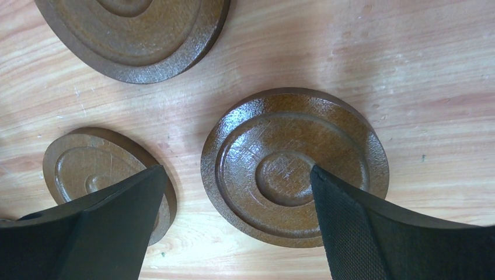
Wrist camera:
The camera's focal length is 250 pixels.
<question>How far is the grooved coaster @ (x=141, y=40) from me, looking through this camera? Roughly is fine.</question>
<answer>Roughly 5 in</answer>
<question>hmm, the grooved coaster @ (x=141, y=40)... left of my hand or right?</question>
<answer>Left</answer>
